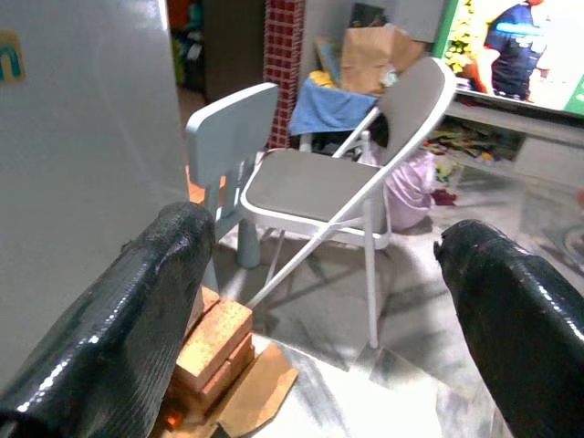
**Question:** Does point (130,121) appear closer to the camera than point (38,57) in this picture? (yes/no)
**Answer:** no

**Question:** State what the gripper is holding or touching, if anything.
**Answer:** The gripper does not appear to be holding anything.

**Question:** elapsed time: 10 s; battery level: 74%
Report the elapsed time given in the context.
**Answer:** The elapsed time is 10 s.

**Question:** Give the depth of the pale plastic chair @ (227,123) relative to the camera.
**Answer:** Looks like 0.793 m.

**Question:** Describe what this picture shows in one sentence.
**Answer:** A folding chair with a grey seat stands on a tiled floor beside a small pale blue chair, with a paper bag, a blue cloth and a lit screen behind and two dark gripper fingers in the foreground.

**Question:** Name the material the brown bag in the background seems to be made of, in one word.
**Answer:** Paper

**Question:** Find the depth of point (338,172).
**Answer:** It's roughly 0.996 m from the lens.

